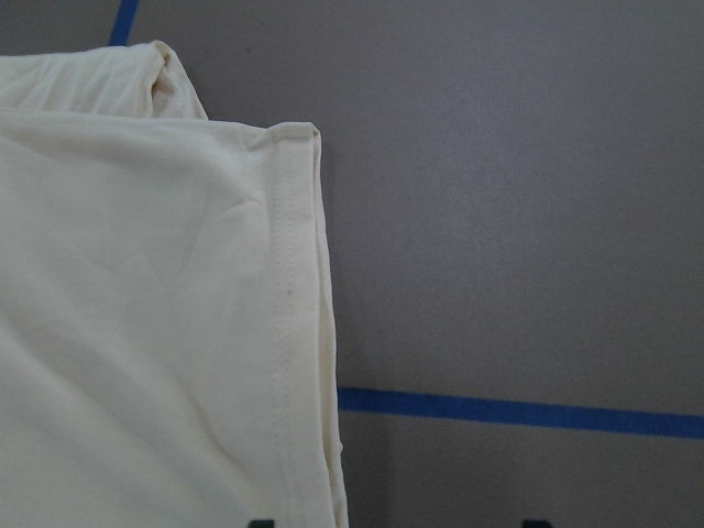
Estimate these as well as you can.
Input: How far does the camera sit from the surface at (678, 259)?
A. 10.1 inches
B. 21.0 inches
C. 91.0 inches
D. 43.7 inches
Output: A
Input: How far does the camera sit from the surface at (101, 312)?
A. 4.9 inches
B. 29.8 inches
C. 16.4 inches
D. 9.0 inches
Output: D
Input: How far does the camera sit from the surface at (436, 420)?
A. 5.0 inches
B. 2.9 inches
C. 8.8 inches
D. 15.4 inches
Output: C
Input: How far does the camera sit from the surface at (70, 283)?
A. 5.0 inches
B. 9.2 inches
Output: B
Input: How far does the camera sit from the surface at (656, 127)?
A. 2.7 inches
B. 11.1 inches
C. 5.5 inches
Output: B
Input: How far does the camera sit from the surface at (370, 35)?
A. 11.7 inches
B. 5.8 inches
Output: A
